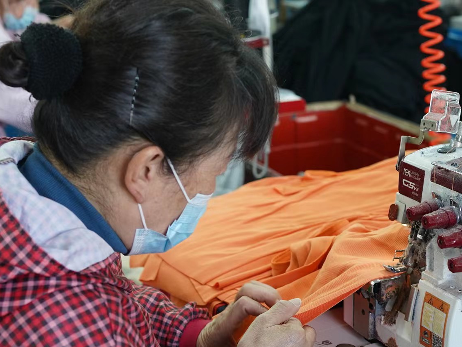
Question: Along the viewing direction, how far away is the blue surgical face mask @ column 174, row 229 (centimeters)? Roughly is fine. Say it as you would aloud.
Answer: One hundred thirty-five centimetres

